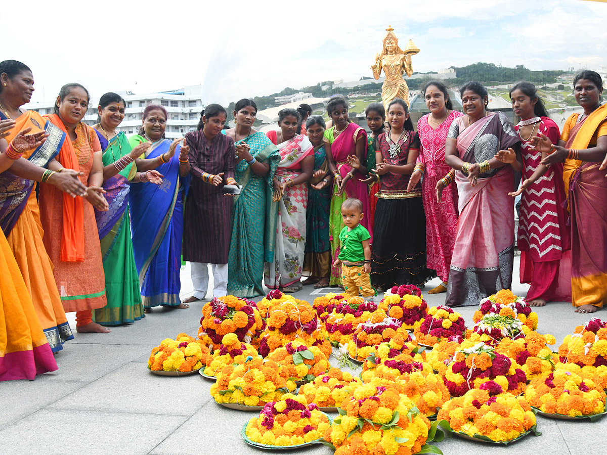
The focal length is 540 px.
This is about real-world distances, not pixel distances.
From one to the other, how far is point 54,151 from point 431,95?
379 centimetres

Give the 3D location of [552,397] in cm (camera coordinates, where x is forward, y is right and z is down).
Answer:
(268, 123, 84)

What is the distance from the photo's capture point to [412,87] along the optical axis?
45.9 feet

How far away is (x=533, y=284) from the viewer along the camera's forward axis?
17.9 ft

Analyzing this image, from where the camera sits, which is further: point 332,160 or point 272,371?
point 332,160

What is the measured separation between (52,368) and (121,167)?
1.99 metres

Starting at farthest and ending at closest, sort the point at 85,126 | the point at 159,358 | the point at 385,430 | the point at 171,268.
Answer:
the point at 171,268
the point at 85,126
the point at 159,358
the point at 385,430

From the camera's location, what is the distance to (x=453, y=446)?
242 centimetres

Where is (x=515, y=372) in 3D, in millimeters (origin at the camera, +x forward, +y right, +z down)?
(2904, 1139, 781)

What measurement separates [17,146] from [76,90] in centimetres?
115

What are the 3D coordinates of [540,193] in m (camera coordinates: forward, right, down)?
(5.28, 2.32, -0.33)

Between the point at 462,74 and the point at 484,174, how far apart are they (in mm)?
10189

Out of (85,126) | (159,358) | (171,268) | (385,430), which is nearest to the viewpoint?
(385,430)

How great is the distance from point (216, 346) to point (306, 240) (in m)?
3.24

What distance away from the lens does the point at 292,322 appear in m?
3.65

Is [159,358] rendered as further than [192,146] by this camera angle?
No

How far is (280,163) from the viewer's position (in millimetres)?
6465

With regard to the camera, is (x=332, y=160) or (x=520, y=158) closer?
(x=520, y=158)

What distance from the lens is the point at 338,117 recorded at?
252 inches

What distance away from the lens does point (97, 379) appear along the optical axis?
11.6 feet

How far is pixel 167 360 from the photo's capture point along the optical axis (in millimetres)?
3498

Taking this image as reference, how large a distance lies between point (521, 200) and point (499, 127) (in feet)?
2.55

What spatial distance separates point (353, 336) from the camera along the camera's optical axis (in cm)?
382
